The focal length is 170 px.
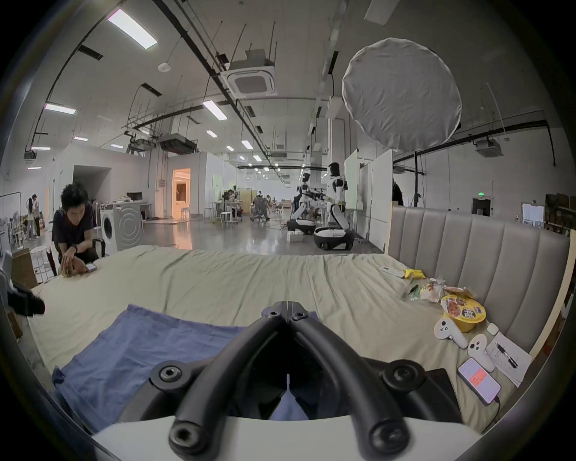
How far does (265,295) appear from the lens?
0.597m

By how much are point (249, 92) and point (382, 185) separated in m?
3.349

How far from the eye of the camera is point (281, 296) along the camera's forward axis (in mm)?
592

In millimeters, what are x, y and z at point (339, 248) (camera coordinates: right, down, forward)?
(896, 300, 2874)

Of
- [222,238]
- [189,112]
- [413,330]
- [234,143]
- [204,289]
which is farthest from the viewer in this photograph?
[234,143]

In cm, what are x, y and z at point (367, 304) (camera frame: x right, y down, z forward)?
(28.1, 26.2, 52.7)

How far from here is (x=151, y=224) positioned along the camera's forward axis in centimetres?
509.2

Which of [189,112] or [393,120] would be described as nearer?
[393,120]

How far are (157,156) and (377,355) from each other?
339.44 inches

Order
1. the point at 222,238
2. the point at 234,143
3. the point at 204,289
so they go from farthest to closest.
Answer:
the point at 234,143, the point at 222,238, the point at 204,289

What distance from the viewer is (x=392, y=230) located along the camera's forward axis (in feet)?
3.369

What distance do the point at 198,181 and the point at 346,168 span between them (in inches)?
230.13

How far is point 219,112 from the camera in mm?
3803

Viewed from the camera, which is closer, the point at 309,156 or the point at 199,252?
the point at 199,252

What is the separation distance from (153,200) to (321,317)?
26.349ft

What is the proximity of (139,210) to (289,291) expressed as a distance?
112.53 inches

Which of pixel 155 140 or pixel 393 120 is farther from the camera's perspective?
pixel 155 140

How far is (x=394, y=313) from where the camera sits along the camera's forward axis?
45.6 cm

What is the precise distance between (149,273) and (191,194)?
704.2cm

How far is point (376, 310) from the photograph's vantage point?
48.8cm

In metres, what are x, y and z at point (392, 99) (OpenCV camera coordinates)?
(0.675, -0.854, 0.748)

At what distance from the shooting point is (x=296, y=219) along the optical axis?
4242mm

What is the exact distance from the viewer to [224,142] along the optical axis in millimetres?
6896
